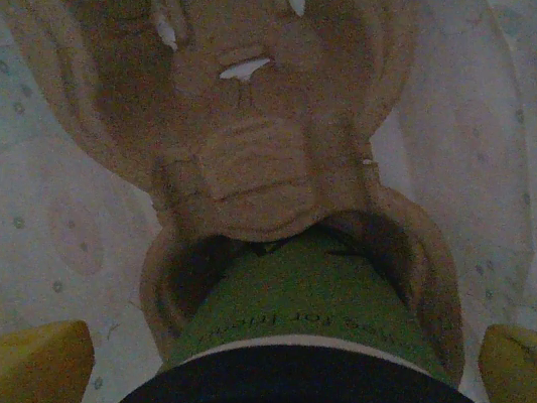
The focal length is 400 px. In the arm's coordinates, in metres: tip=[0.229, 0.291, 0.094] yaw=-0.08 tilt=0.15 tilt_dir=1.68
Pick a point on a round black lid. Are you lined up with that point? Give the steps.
Round black lid: pixel (294, 402)
Spot straight below the gripper: (292, 221)
Error right in the image ≈ 0.002 m
Error up in the image ≈ 0.016 m (measured parallel to the ground, though from here the point appears below the landing spot)
Image right, in the arm's axes = (cos(yaw), sin(yaw)) = (cos(-0.08), sin(-0.08)) = (0.997, -0.080)
Image up, in the arm's axes = (-sin(yaw), cos(yaw)) = (0.080, 0.997)
Move = error right × image right + error up × image up = 0.002 × (0.997, -0.080) + 0.016 × (0.080, 0.997) = (0.003, 0.016) m
New position = tip + move = (0.229, 0.291) + (0.003, 0.016) = (0.232, 0.307) m
Distance to move = √(0.003² + 0.016²) = 0.016 m
Lined up (within 0.02 m)? 0.016 < 0.02, so yes
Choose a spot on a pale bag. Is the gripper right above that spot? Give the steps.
Pale bag: pixel (52, 190)
Spot straight below the gripper: (292, 221)
Error right in the image ≈ -0.103 m
Error up in the image ≈ 0.012 m
Image right, in the arm's axes = (cos(yaw), sin(yaw)) = (cos(-0.08), sin(-0.08)) = (0.997, -0.080)
Image up, in the arm's axes = (-sin(yaw), cos(yaw)) = (0.080, 0.997)
Move = error right × image right + error up × image up = -0.103 × (0.997, -0.080) + 0.012 × (0.080, 0.997) = (-0.102, 0.020) m
New position = tip + move = (0.229, 0.291) + (-0.102, 0.020) = (0.127, 0.311) m
Distance to move = √((-0.102)² + 0.020²) = 0.104 m
Lined up (within 0.02 m)? 0.104 ≥ 0.02, so no
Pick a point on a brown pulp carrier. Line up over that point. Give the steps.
Brown pulp carrier: pixel (254, 150)
Spot straight below the gripper: (292, 221)
Error right in the image ≈ -0.012 m
Error up in the image ≈ 0.039 m
Image right, in the arm's axes = (cos(yaw), sin(yaw)) = (cos(-0.08), sin(-0.08)) = (0.997, -0.080)
Image up, in the arm's axes = (-sin(yaw), cos(yaw)) = (0.080, 0.997)
Move = error right × image right + error up × image up = -0.012 × (0.997, -0.080) + 0.039 × (0.080, 0.997) = (-0.009, 0.040) m
New position = tip + move = (0.229, 0.291) + (-0.009, 0.040) = (0.220, 0.331) m
Distance to move = √((-0.009)² + 0.040²) = 0.041 m
Lined up already (within 0.02 m)? 0.041 ≥ 0.02, so no
